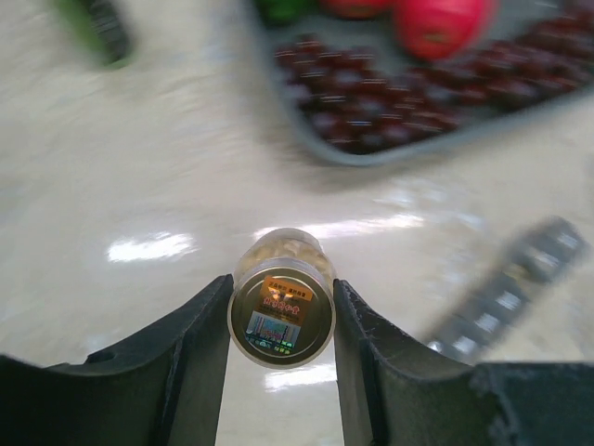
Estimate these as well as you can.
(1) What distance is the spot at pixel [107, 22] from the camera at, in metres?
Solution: 0.293m
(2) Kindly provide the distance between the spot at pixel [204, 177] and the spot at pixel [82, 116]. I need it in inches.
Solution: 4.5in
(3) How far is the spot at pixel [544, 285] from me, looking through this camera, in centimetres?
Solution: 33.6cm
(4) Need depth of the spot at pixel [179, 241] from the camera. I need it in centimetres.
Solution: 30.4cm
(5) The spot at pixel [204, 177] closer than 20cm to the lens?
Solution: no
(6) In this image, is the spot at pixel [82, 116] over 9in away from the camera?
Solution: yes
